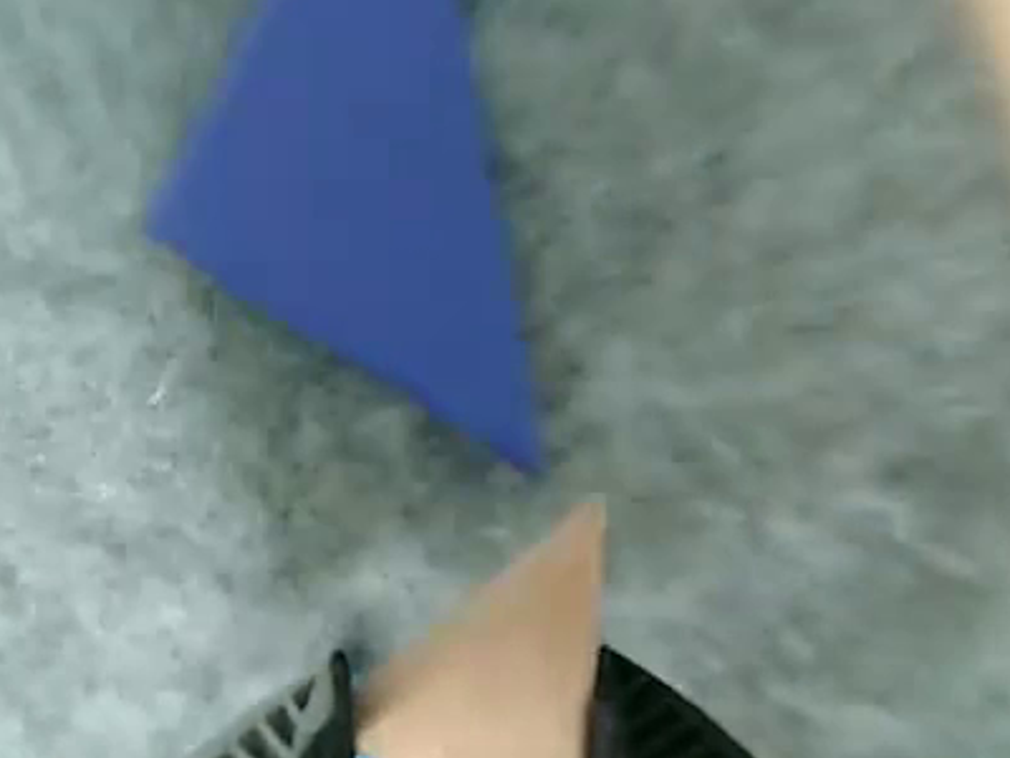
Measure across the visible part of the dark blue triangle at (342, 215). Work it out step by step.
True size ≈ 3.3 cm
Opposite edges: (167, 244), (494, 190)
Size in pixels = √((494 - 167)² + (244 - 190)²) = 331 px
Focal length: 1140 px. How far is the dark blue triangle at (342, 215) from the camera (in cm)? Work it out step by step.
Distance from the camera = focal length × true size / size in pixels = 1140 × 3.3 / 331 = 11.4 cm
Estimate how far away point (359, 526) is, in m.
0.139
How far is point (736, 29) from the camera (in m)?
0.116
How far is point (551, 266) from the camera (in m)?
0.126
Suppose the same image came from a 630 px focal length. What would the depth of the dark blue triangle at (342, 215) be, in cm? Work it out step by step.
Distance from the camera = focal length × true size / size in pixels = 630 × 3.3 / 331 = 6.3 cm
